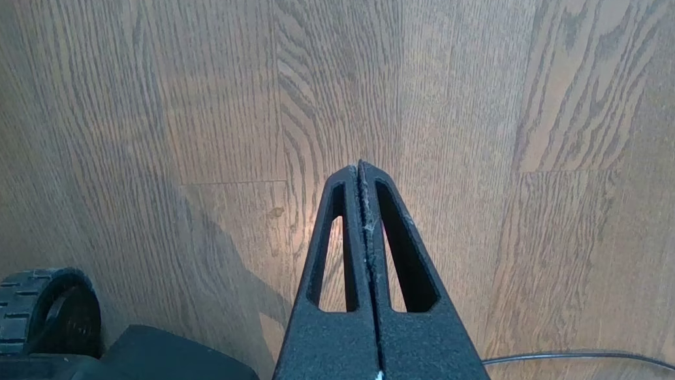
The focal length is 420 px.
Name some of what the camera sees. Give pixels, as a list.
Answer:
- thin cable (589, 354)

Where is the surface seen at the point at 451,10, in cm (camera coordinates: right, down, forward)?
(10.8, -17.0, 40.5)

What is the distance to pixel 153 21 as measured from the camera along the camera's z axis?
403mm

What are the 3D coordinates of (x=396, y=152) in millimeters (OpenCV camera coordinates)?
(63, -40, 459)

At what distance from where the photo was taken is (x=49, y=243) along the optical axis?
1.627 ft

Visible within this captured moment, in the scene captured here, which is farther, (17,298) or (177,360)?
(177,360)

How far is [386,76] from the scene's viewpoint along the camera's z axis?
428 mm

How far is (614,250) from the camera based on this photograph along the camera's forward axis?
515mm

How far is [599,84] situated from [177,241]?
1.625ft

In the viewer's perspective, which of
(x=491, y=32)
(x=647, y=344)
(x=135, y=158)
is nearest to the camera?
(x=491, y=32)

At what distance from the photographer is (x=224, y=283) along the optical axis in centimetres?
52.2

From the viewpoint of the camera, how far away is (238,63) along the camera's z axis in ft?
1.38

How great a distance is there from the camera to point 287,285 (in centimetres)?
52.5

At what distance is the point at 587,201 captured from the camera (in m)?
0.49

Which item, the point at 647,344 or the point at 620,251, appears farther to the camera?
the point at 647,344

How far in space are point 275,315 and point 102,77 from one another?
34.3cm

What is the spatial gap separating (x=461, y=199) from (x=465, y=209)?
0.01m

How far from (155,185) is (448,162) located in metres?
0.33
